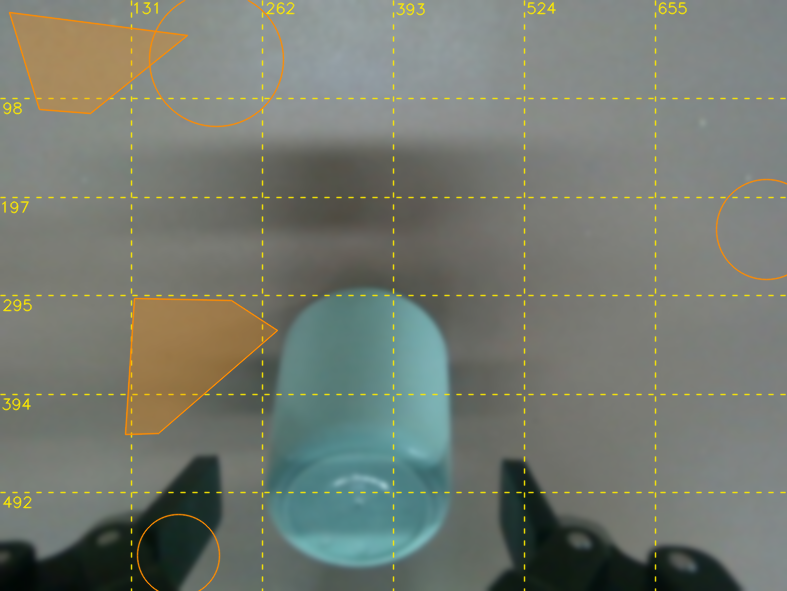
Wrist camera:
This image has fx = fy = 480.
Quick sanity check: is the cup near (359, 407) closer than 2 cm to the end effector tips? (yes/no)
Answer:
no
